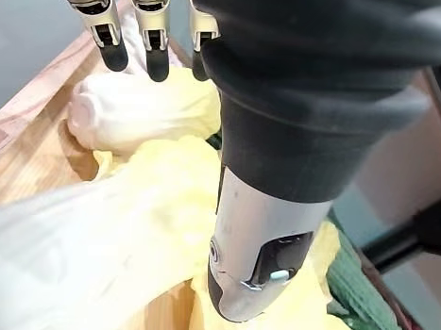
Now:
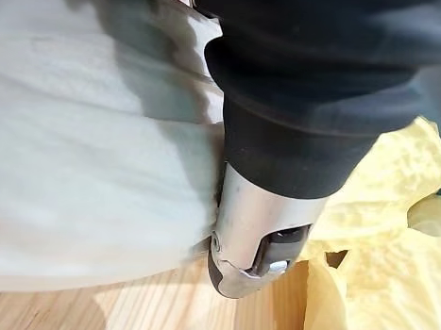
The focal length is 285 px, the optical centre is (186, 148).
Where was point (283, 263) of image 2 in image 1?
on the gripper
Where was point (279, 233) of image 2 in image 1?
on the gripper
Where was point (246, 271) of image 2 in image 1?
on the gripper
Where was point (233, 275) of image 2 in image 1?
on the gripper
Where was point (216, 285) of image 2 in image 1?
on the gripper
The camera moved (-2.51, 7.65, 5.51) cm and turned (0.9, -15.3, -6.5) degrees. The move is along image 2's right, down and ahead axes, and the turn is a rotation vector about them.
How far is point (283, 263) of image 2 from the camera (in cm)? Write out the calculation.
Same point in image 1: it moves with the camera, so can't triangulate
Estimated depth: about 7.4 cm
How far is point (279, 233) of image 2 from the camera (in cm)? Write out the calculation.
Same point in image 1: it moves with the camera, so can't triangulate
Estimated depth: about 6.8 cm
